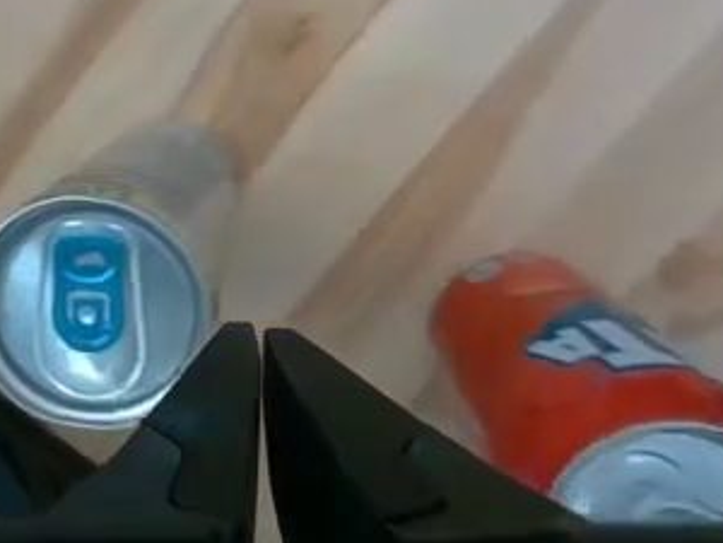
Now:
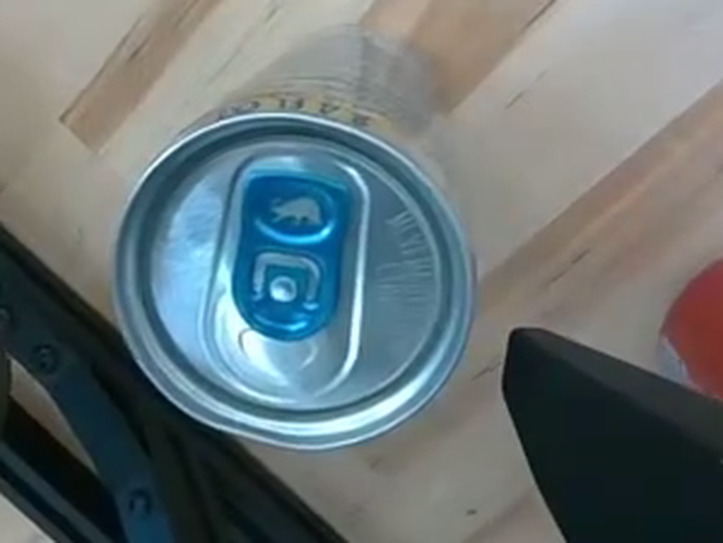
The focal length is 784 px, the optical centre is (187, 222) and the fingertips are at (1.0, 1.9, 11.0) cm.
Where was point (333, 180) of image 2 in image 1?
[111, 237]
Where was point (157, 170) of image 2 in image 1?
out of view
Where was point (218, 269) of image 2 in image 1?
[42, 307]
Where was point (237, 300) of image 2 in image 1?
[57, 327]
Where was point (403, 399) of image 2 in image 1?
[170, 386]
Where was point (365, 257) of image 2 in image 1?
[139, 288]
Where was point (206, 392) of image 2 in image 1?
[44, 397]
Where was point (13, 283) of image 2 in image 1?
out of view
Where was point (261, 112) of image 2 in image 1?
[57, 196]
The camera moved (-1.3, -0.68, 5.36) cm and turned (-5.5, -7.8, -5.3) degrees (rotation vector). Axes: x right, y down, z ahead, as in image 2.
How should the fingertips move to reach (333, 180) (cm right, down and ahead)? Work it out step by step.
Same point in image 1: (111, 237)
Lens distortion: small
With the camera's turn undone = (111, 237) rotated by (5.5, 7.8, 5.3) degrees = (220, 160)
Shift in x = 220 − 333 = -113 px
Pixels from centre = 220 − 187 = 33 px
Depth = (focal length × move right − pixels from centre × move ahead) ÷ shift = (784 × (-1.3) − 33 × 5.36) ÷ (-113) = (-1019.2 − 176.88) ÷ (-113) = -1196.08 ÷ (-113) = 10.6 cm
Right of the camera = (x − centre x) × depth ÷ focal length = (333 − 187) × 10.6 ÷ 784 = 2.0 cm
Down from the camera = (y − centre y) × depth ÷ focal length = (180 − 222) × 10.6 ÷ 784 = -0.6 cm
Offset = (right, down, depth) − fingertips = (2.0, -0.6, 10.6) − (1.0, 1.9, 11.0) = (1.0, -2.5, -0.4) cm
Would closing now pinch that exact spot? no
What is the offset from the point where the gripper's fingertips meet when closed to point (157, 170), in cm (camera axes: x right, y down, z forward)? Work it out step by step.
Same point in image 1: out of view, so can't triangulate
Depth by eye ≈ 11.0 cm
Right of the camera = (x − centre x) × depth ÷ focal length = (157 − 187) × 11.0 ÷ 784 = -0.4 cm
Down from the camera = (y − centre y) × depth ÷ focal length = (170 − 222) × 11.0 ÷ 784 = -0.7 cm
Offset = (right, down, depth) − fingertips = (-0.4, -0.7, 11.0) − (1.0, 1.9, 11.0) = (-1.4, -2.6, 0.0) cm
Would closing now pinch that exact spot? no
